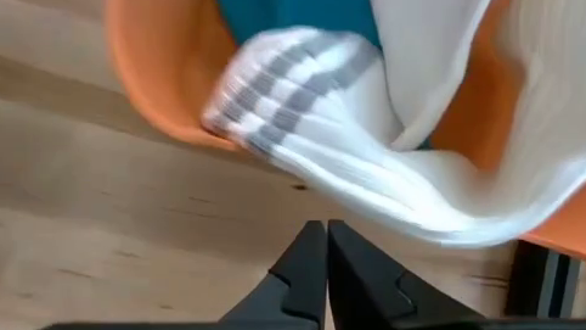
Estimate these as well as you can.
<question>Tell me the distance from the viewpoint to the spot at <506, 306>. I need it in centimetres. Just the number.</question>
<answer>20.2</answer>
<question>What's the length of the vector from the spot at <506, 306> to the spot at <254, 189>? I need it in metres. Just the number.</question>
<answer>0.144</answer>
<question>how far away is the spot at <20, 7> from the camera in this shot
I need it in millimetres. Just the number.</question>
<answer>171</answer>
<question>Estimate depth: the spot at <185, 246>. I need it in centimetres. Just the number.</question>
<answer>17.9</answer>
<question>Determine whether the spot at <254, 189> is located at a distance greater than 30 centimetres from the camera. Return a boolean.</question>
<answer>false</answer>
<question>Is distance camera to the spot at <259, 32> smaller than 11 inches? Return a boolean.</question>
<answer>true</answer>
